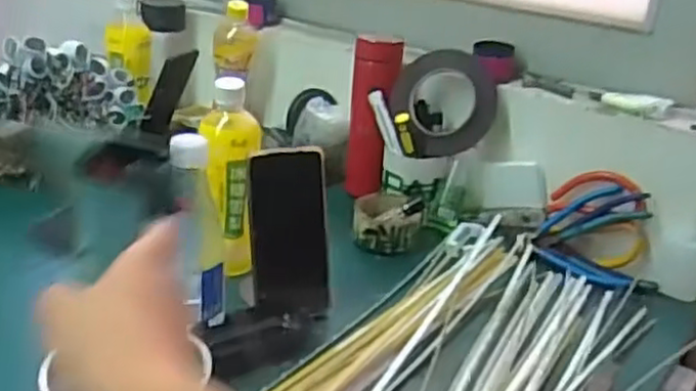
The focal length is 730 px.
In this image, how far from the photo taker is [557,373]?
25.21 inches

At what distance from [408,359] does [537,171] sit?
33.2 centimetres

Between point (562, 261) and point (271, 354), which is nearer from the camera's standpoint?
point (271, 354)

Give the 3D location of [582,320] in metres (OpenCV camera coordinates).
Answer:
(0.231, 0.123, 0.722)

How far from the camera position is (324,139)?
97.0 cm

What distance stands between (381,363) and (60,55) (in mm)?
601

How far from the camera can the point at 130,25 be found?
104.2cm

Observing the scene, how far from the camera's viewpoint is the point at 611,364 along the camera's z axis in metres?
0.648

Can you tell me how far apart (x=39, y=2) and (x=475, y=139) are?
2.919 ft

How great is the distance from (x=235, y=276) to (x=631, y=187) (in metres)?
0.438

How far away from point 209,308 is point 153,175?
10.43 inches

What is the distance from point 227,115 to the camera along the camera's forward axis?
73.0 centimetres

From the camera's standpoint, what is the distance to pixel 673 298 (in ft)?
2.594

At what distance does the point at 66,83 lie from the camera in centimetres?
93.7

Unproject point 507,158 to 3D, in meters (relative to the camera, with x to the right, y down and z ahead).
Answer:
(0.192, -0.045, 0.885)

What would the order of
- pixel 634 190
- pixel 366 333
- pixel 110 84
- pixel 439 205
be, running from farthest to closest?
pixel 110 84 → pixel 439 205 → pixel 634 190 → pixel 366 333

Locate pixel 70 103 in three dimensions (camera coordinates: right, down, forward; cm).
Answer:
(-35.9, -11.8, 94.8)

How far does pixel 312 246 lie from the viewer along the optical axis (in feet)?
2.313

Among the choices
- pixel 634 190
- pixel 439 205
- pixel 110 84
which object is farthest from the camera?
pixel 110 84

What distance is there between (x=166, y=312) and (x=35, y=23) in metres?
1.171

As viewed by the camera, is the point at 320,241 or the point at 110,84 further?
the point at 110,84

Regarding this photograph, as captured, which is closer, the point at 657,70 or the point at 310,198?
the point at 310,198

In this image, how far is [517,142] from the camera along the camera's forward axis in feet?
2.872
